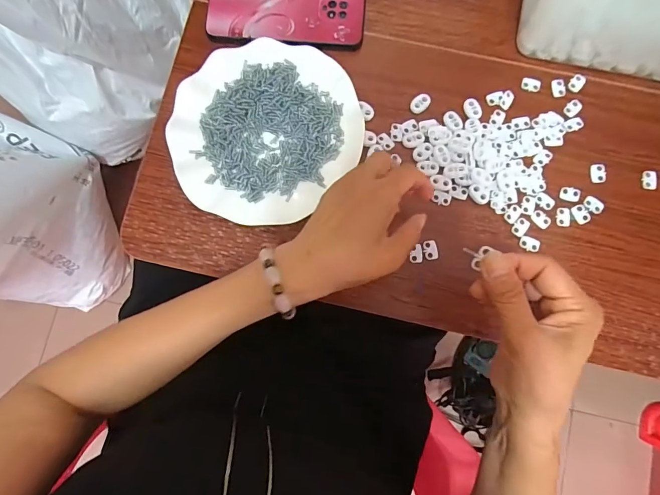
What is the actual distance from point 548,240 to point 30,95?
0.829 meters

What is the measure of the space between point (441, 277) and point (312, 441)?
204mm

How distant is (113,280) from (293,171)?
2.185ft

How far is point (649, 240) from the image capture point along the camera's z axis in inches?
14.90

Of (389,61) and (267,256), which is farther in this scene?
(389,61)

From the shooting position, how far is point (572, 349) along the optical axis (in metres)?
0.246

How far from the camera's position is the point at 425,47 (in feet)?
1.375

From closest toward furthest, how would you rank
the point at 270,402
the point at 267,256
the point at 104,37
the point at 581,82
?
1. the point at 267,256
2. the point at 270,402
3. the point at 581,82
4. the point at 104,37

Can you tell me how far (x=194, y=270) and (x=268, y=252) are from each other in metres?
0.128

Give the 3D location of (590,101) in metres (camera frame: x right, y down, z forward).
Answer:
(0.270, -0.152, 0.397)

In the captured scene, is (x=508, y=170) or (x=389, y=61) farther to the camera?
(x=389, y=61)

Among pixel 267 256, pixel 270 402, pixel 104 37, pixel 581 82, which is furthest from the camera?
pixel 104 37

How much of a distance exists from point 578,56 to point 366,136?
0.232 metres

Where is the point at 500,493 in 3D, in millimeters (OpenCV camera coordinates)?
(131, 189, 294)

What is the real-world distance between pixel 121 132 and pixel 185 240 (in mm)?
466

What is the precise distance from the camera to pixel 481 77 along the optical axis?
1.329 feet

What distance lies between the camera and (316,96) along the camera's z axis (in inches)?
15.15

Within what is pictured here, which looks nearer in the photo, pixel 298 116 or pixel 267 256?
pixel 267 256

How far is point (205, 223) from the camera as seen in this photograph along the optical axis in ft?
1.278

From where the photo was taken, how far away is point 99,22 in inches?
22.07

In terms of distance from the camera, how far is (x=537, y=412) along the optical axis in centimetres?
25.2

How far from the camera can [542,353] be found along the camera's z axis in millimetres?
243

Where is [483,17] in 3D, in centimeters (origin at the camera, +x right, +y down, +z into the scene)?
(16.6, -25.0, 41.6)
